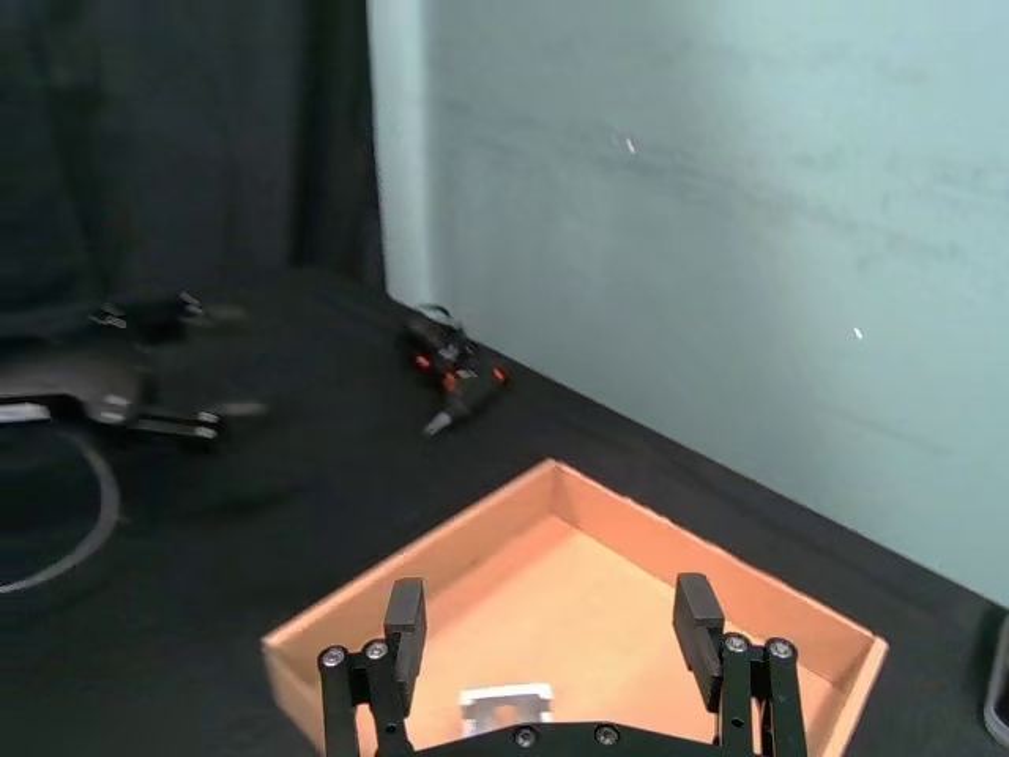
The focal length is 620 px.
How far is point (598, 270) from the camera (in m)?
0.863
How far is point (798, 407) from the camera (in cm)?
70.4
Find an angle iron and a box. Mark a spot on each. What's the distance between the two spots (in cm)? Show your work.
Angle iron: at (505, 704), depth ≈ 25.1 cm
Box: at (536, 615), depth ≈ 33.6 cm
Difference in the image plane ≈ 1.8 cm
Depth difference = 33.6 − 25.1 = 8.5 cm
Straight-line distance = √(difference in the image plane² + depth difference²) = √(1.8² + 8.5²) = 8.7 cm
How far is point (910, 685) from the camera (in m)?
0.316
